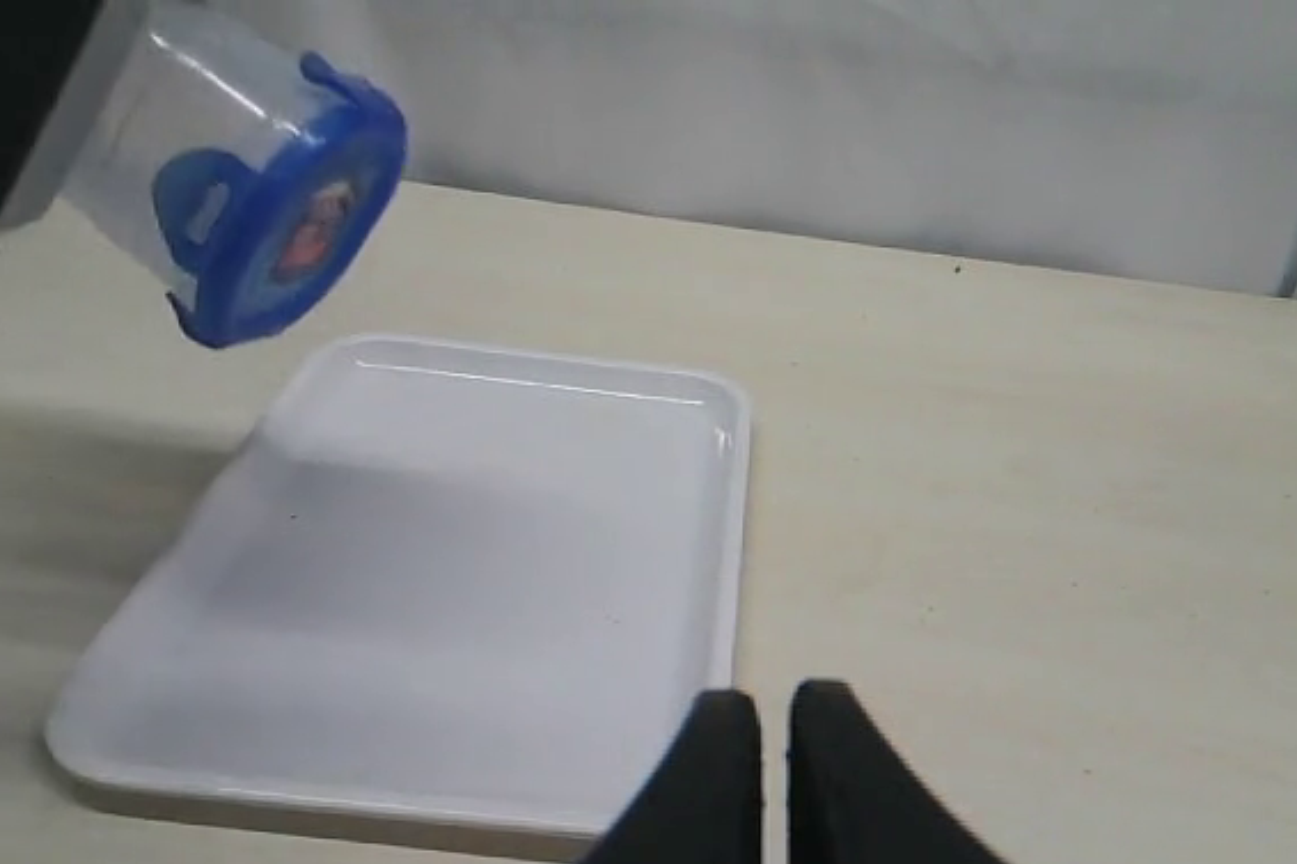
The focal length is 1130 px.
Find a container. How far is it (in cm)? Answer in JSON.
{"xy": [239, 166], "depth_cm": 25.6}
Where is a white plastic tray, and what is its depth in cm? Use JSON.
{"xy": [443, 606], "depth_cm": 39.4}
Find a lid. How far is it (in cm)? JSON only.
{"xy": [264, 239], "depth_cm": 26.2}
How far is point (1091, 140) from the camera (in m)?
0.649
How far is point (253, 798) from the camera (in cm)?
31.3
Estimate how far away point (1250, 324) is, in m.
0.673
